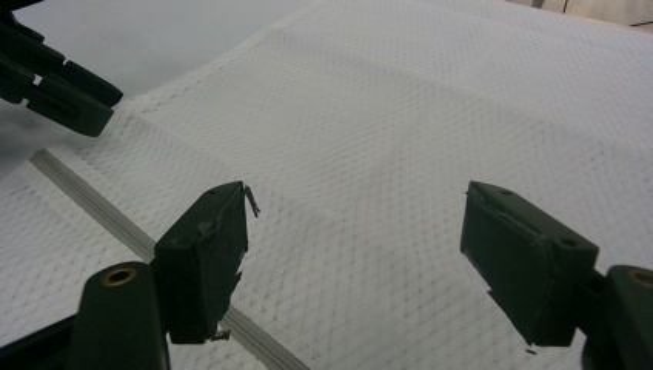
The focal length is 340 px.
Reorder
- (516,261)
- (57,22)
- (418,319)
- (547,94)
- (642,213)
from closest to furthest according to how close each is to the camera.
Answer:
1. (516,261)
2. (418,319)
3. (642,213)
4. (547,94)
5. (57,22)

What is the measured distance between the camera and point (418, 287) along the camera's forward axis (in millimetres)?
174

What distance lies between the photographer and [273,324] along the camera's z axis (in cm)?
16.2

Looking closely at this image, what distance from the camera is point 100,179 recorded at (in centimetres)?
22.4

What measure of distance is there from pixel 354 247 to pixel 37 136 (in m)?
0.254

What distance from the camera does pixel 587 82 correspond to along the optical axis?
283 mm

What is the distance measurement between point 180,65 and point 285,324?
260 millimetres

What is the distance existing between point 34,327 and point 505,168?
28.3cm

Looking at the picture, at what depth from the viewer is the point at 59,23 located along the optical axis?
36.7cm

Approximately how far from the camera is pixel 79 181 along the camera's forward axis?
0.223 metres

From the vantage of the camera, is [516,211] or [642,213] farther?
[642,213]

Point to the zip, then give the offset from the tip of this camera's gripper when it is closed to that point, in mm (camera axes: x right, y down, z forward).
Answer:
[99,208], offset (-152, 9, 97)

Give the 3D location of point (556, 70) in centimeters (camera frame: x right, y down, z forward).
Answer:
(20.6, -10.2, 29.6)

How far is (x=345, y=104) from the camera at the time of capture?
0.885ft

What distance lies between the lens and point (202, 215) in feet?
0.260

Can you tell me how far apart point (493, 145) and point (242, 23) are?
0.282 meters

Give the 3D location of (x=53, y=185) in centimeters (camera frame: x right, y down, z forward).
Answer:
(-18.2, 0.1, 22.1)
